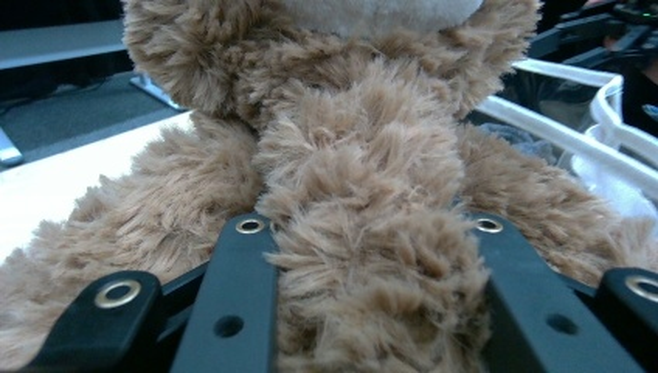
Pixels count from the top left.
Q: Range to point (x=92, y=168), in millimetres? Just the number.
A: 417
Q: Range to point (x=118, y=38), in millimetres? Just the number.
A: 1781
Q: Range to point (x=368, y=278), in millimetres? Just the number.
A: 67
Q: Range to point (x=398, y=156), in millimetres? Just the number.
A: 83
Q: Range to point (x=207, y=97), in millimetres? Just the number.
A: 122
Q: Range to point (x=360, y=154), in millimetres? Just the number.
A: 83
